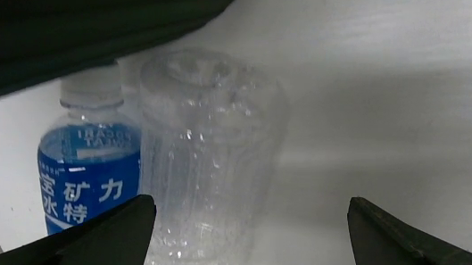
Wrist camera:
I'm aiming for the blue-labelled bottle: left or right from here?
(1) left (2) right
1
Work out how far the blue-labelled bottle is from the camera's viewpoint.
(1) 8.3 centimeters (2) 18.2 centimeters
2
